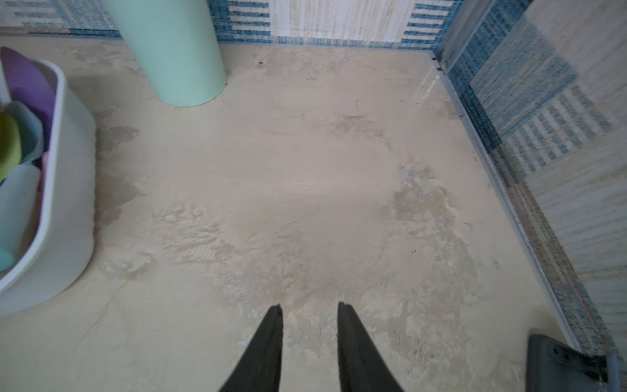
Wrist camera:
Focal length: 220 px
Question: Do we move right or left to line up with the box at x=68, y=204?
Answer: left

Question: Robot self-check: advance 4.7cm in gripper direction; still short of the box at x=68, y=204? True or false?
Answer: true

